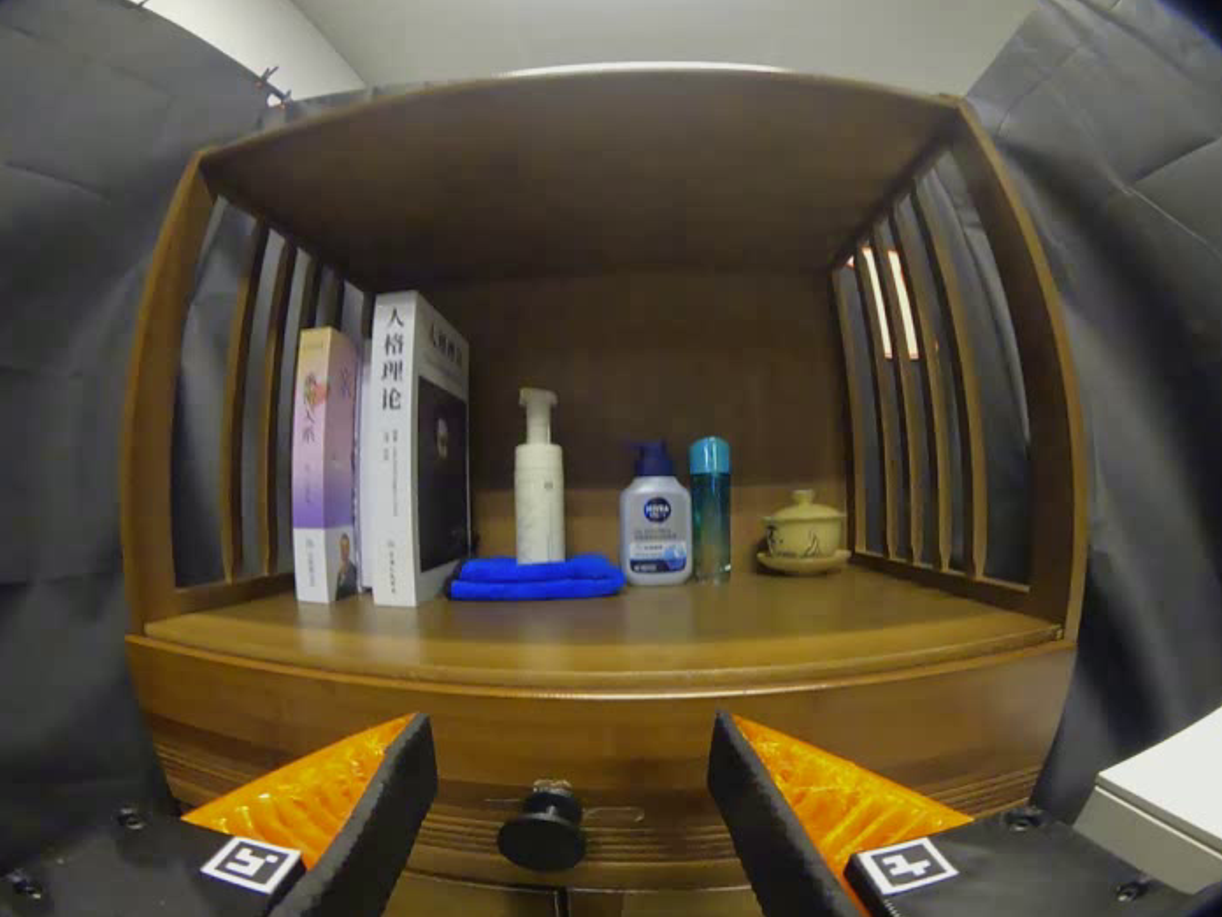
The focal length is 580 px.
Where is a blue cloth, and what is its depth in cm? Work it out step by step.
Position in the image: (492, 577)
Edges: (451, 581), (621, 575)
Size in pixels = √((621 − 451)² + (581 − 575)²) = 170 px
Actual size ≈ 13.3 cm
Distance = focal length × actual size / size in pixels = 580 × 13.3 / 170 = 45.4 cm
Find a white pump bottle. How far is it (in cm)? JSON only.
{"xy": [539, 459], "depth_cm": 50.4}
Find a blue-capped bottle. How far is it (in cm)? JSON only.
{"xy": [710, 454], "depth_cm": 49.9}
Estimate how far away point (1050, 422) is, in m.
0.242
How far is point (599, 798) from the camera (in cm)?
23.6
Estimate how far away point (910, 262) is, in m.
0.394
